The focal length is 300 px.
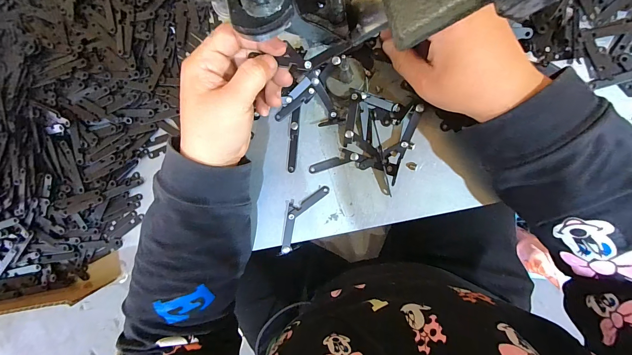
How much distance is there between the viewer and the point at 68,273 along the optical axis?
353 mm

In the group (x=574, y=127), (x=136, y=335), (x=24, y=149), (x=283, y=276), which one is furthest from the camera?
(x=283, y=276)

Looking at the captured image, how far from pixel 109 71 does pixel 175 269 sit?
0.24 meters

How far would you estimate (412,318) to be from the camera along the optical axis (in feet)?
0.98

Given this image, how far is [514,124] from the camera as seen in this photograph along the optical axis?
22.0cm

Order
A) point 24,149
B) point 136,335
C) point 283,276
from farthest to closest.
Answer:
1. point 283,276
2. point 24,149
3. point 136,335

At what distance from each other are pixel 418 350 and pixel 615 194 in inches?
7.81

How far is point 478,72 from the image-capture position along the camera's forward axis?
8.45 inches

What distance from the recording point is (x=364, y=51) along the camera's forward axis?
0.974 ft

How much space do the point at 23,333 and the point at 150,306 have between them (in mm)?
1700

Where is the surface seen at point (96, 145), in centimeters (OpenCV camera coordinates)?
(-24.9, -3.6, 33.7)

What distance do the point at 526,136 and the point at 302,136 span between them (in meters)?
0.19

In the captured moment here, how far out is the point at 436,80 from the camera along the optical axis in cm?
22.9

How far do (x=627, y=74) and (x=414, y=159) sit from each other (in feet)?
0.66

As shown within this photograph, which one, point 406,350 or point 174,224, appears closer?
point 174,224

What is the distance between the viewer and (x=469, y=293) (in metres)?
0.33

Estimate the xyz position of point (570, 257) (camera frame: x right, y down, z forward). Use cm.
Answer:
(21.3, 6.8, 25.0)

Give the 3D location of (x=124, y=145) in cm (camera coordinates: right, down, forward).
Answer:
(-21.6, -3.6, 33.5)

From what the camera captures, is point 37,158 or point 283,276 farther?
point 283,276

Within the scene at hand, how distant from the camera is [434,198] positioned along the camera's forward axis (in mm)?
294

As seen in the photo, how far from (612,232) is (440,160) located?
135mm

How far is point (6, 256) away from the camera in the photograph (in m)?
0.35
